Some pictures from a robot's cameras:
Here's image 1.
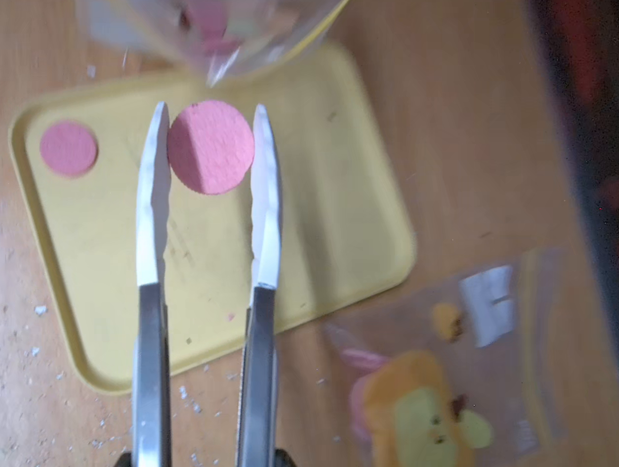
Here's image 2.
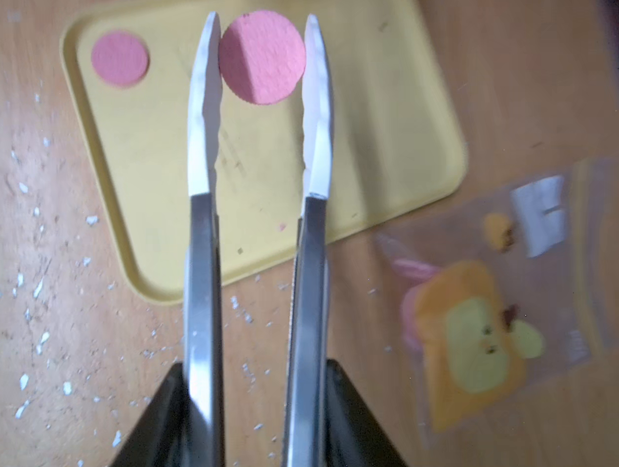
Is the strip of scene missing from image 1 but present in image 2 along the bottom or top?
bottom
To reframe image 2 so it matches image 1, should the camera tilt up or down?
up
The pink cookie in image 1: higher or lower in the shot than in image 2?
lower
